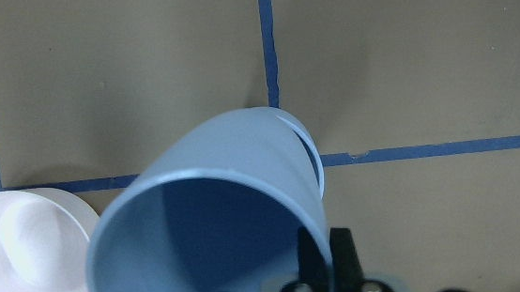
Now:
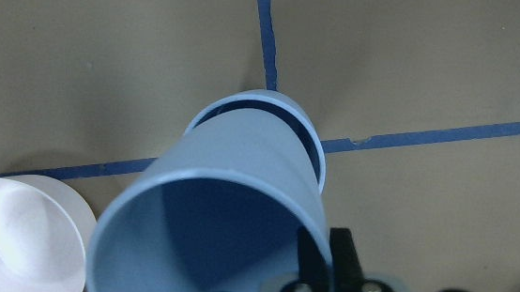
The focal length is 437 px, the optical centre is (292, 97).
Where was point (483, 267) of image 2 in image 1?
[478, 277]
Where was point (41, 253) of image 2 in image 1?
[53, 263]
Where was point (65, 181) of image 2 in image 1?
[77, 194]
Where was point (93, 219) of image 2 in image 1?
hidden
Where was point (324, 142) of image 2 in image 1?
[323, 156]
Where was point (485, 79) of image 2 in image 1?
[476, 96]
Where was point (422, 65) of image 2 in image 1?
[416, 83]
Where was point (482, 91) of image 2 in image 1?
[474, 107]
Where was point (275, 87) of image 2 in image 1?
[277, 104]
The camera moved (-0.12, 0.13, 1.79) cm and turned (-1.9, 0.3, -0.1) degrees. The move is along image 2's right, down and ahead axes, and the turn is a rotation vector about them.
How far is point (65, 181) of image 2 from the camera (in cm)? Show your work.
Same point in image 1: (77, 194)
Lens distortion: small
With the camera's turn undone = (77, 194) rotated by (1.9, -0.3, 0.1) degrees = (75, 179)
Parallax in x = 75 - 65 = 10 px
Pixels from centre = 75 - 292 = -217 px
Depth = (focal length * move right - pixels from centre * move ahead) / parallax = (437 * (-0.12) - (-217) * 1.79) / 10 = (-52.44 - (-388.43)) / 10 = 335.99 / 10 = 33.6 cm
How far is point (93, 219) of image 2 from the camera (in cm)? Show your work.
Same point in image 1: hidden, so can't triangulate
Estimated depth ~ 33.1 cm
